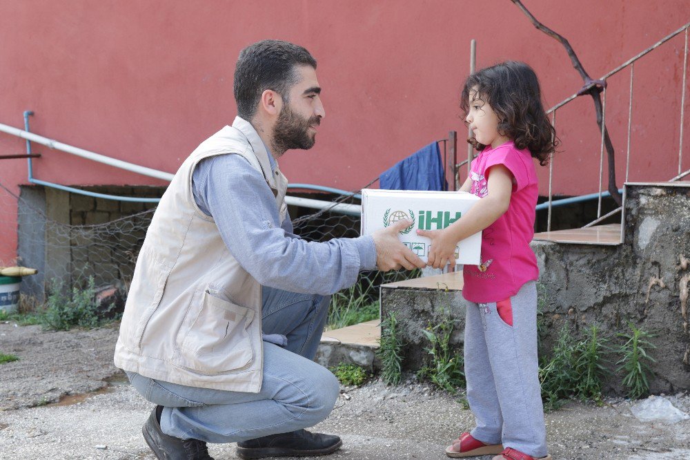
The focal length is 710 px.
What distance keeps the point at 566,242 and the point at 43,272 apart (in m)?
5.45

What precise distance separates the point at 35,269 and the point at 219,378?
519 cm

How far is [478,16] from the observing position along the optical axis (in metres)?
4.84

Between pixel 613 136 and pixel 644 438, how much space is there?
232 centimetres

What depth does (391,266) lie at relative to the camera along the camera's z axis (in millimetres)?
2150

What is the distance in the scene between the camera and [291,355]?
2.30 m

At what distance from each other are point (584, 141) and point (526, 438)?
8.95 feet

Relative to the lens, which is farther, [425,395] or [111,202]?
[111,202]

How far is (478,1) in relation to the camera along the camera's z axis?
15.9 feet

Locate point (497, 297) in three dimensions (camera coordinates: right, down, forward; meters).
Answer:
(0.51, 0.22, 2.36)

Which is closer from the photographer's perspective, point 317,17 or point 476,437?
point 476,437

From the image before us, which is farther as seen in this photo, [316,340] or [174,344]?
[316,340]

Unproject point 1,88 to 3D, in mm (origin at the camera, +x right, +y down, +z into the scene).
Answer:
(-3155, -1297, 6543)

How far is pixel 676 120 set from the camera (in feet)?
14.4

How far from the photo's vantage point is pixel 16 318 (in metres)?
6.41

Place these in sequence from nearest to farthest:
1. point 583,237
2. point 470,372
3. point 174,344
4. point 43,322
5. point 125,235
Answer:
1. point 174,344
2. point 470,372
3. point 583,237
4. point 43,322
5. point 125,235

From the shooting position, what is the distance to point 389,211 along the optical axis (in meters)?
2.22

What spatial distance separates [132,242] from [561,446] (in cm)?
534

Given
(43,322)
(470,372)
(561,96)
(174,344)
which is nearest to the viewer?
(174,344)

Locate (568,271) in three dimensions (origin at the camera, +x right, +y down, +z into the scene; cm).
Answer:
(100, 19, 318)

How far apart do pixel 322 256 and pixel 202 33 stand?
414cm

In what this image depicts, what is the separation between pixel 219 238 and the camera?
2.19m

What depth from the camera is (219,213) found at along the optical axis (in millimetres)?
2076
